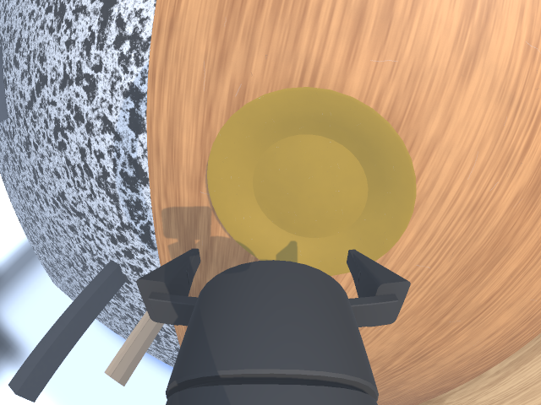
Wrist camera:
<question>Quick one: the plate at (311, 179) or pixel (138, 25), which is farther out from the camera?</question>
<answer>Pixel (138, 25)</answer>
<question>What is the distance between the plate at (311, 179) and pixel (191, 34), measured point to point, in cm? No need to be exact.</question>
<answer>Approximately 19 centimeters</answer>
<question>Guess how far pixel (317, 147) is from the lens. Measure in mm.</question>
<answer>Approximately 217 millimeters</answer>
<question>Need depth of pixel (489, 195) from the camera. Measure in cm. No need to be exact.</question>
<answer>Approximately 19 centimeters</answer>
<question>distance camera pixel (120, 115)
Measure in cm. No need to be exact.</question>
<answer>Approximately 102 centimeters</answer>
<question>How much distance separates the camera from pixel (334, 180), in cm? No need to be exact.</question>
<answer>Approximately 23 centimeters</answer>
